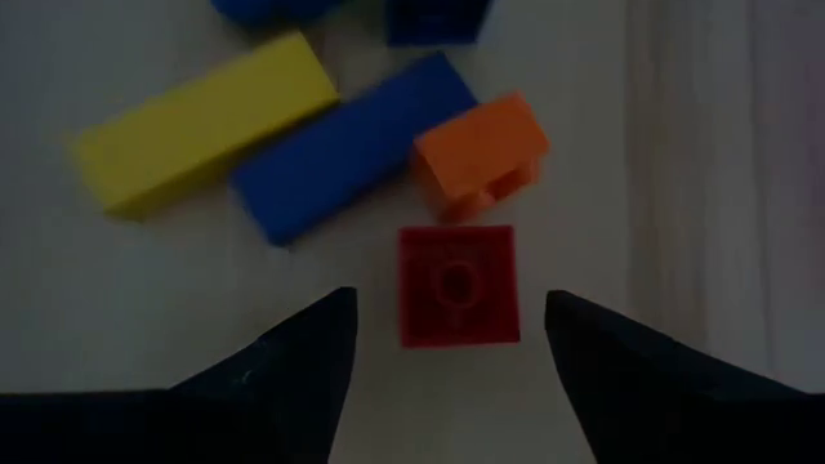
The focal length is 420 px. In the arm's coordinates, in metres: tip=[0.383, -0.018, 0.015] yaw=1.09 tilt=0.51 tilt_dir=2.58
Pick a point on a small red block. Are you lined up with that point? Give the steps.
Small red block: pixel (458, 284)
Spot straight below the gripper: (455, 305)
Offset right in the image ~ 0.000 m
Offset up in the image ~ 0.006 m
Image right, in the arm's axes = (cos(yaw), sin(yaw)) = (cos(1.09), sin(1.09)) = (0.462, 0.887)
Image up, in the arm's axes = (-sin(yaw), cos(yaw)) = (-0.887, 0.462)
Move = offset right * image right + offset up * image up = 0.000 * (0.462, 0.887) + 0.006 * (-0.887, 0.462) = (-0.005, 0.003) m
New position = tip + move = (0.383, -0.018) + (-0.005, 0.003) = (0.378, -0.015) m
Length of the move = sqrt((-0.005)**2 + 0.003**2) = 0.006 m
Lined up (within 0.02 m)? 0.006 < 0.02, so yes
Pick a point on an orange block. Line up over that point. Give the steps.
Orange block: pixel (484, 150)
Spot straight below the gripper: (455, 305)
Offset right in the image ~ 0.006 m
Offset up in the image ~ 0.039 m
Image right, in the arm's axes = (cos(yaw), sin(yaw)) = (cos(1.09), sin(1.09)) = (0.462, 0.887)
Image up, in the arm's axes = (-sin(yaw), cos(yaw)) = (-0.887, 0.462)
Move = offset right * image right + offset up * image up = 0.006 * (0.462, 0.887) + 0.039 * (-0.887, 0.462) = (-0.032, 0.023) m
New position = tip + move = (0.383, -0.018) + (-0.032, 0.023) = (0.351, 0.005) m
Length of the move = sqrt((-0.032)**2 + 0.023**2) = 0.039 m
Lined up before the move (within 0.02 m)? 0.039 >= 0.02, so no
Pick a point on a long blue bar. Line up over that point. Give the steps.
Long blue bar: pixel (351, 145)
Spot straight below the gripper: (455, 305)
Offset right in the image ~ -0.030 m
Offset up in the image ~ 0.046 m
Image right, in the arm's axes = (cos(yaw), sin(yaw)) = (cos(1.09), sin(1.09)) = (0.462, 0.887)
Image up, in the arm's axes = (-sin(yaw), cos(yaw)) = (-0.887, 0.462)
Move = offset right * image right + offset up * image up = -0.030 * (0.462, 0.887) + 0.046 * (-0.887, 0.462) = (-0.055, -0.005) m
New position = tip + move = (0.383, -0.018) + (-0.055, -0.005) = (0.328, -0.023) m
Length of the move = sqrt((-0.055)**2 + (-0.005)**2) = 0.055 m
Lined up before the move (within 0.02 m)? 0.055 >= 0.02, so no
